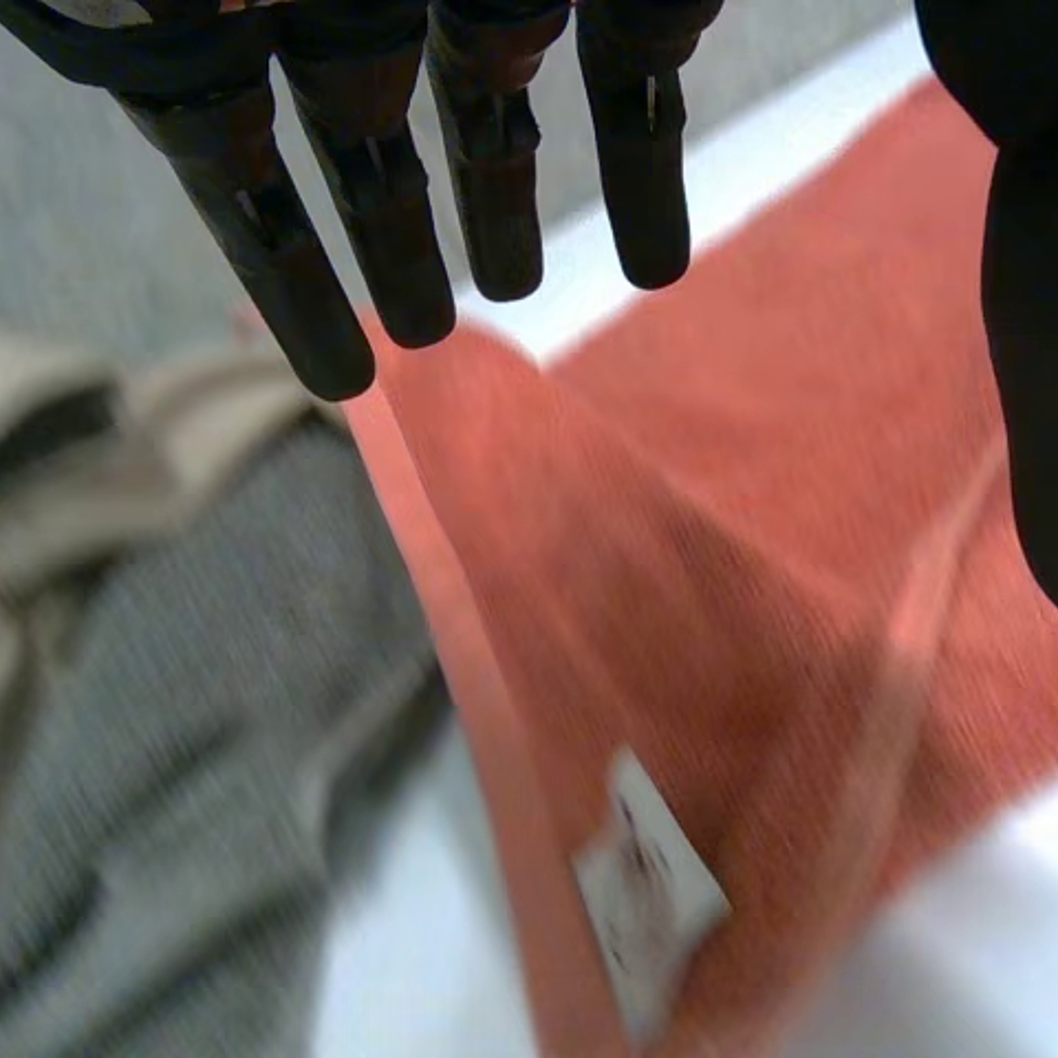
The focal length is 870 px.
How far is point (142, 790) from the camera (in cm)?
20.1
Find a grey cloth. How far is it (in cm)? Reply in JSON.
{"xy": [254, 651], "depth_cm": 21.5}
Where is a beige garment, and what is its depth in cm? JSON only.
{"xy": [195, 417], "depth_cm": 24.3}
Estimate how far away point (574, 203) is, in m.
0.69
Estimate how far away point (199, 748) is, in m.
0.21
